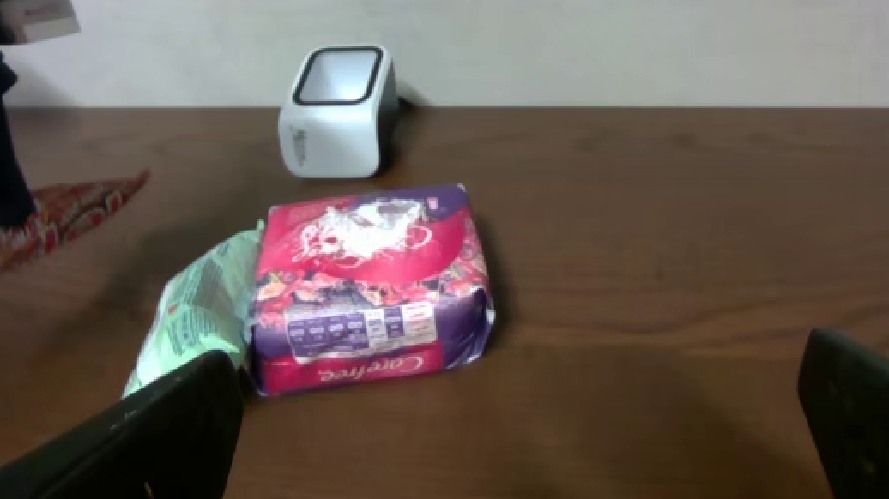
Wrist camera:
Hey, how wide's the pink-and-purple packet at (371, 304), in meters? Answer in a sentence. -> Width-wise, the pink-and-purple packet at (371, 304) comes in at 0.119 meters.
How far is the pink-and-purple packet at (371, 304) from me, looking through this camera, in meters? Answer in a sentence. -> Along the camera's viewing axis, the pink-and-purple packet at (371, 304) is 0.281 meters out.
